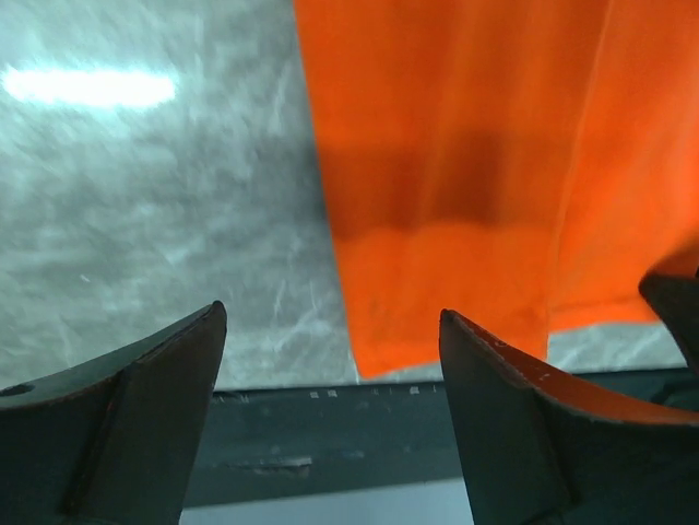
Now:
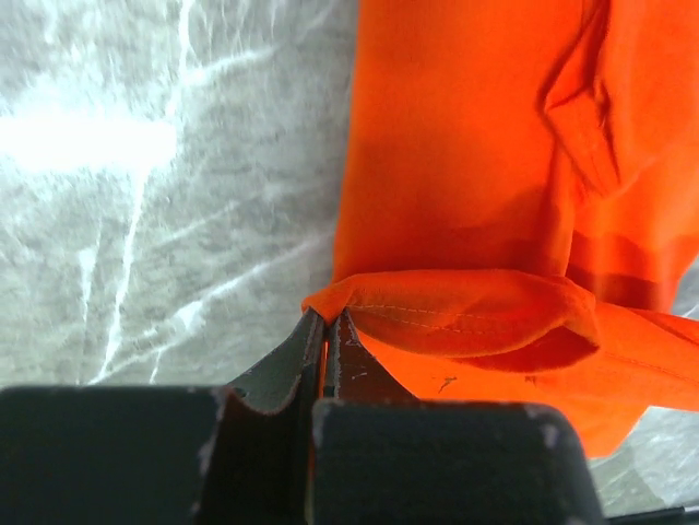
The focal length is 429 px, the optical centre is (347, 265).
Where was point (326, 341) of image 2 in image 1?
on the gripper
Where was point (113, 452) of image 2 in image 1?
on the gripper
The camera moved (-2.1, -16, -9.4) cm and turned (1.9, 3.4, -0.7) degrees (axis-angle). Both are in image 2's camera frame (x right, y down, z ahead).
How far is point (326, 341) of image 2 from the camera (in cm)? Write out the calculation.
Same point in image 1: it moves with the camera, so can't triangulate
Depth ≈ 11.2 cm
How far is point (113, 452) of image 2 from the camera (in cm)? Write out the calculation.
Same point in image 1: it moves with the camera, so can't triangulate
Depth ≈ 3.1 cm
